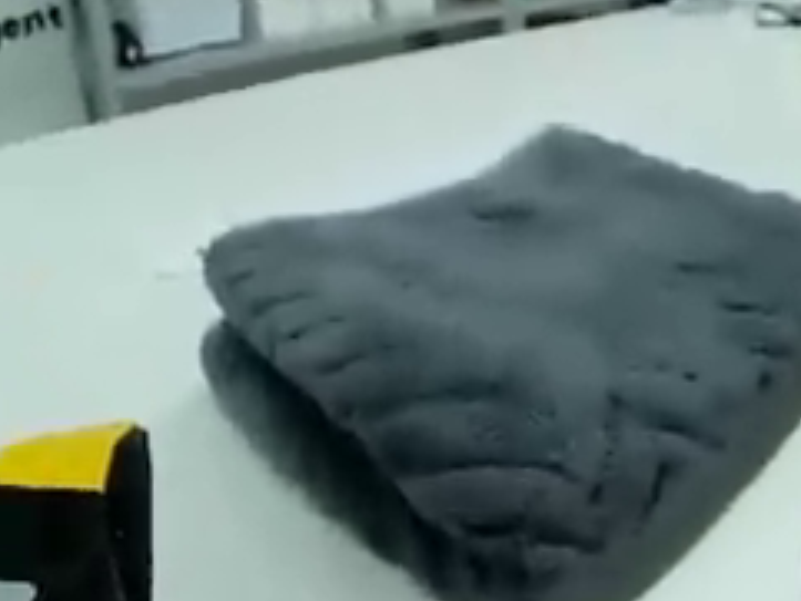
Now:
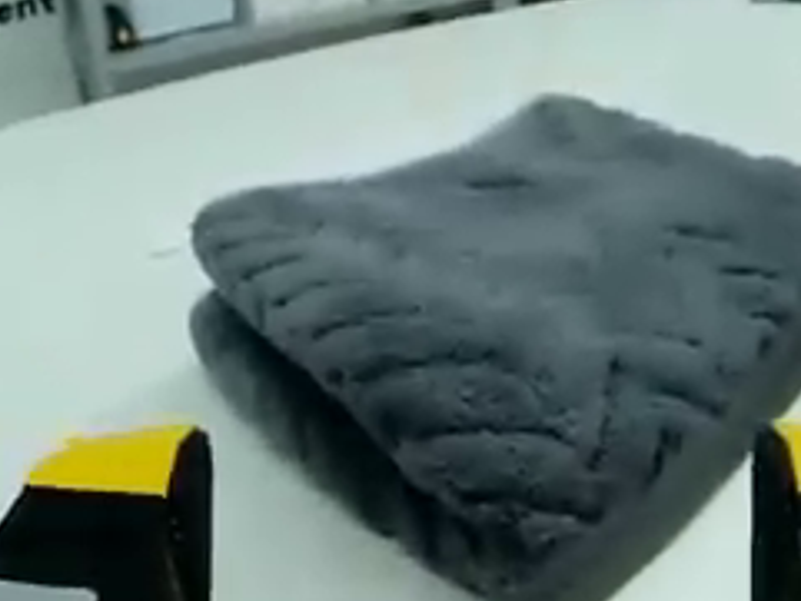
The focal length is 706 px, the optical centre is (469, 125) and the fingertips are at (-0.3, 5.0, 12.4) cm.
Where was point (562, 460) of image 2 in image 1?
[565, 493]
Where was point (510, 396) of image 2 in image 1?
[514, 431]
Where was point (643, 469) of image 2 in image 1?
[641, 502]
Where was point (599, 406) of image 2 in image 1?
[600, 440]
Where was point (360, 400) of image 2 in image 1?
[370, 434]
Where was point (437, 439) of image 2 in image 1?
[443, 474]
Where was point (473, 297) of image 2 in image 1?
[480, 331]
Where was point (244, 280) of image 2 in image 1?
[257, 314]
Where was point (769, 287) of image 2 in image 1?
[768, 323]
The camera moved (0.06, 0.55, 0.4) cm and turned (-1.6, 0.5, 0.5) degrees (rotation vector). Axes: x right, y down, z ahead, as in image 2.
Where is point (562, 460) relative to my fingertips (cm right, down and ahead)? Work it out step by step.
In image 1: (565, 493)
Lens distortion: too large to triangulate
Depth ≈ 14.1 cm
Right of the camera ≈ 2.0 cm
Down from the camera ≈ 7.3 cm
Offset = (right, down, depth) − fingertips = (2.0, 7.3, 14.1) − (-0.3, 5.0, 12.4) = (2.3, 2.3, 1.7) cm
Would the fingertips close on that exact spot? no
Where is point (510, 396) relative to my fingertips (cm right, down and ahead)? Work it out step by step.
In image 1: (514, 431)
Lens distortion: too large to triangulate
Depth ≈ 15.3 cm
Right of the camera ≈ 0.9 cm
Down from the camera ≈ 6.2 cm
Offset = (right, down, depth) − fingertips = (0.9, 6.2, 15.3) − (-0.3, 5.0, 12.4) = (1.2, 1.2, 2.9) cm
Would the fingertips close on that exact spot? no
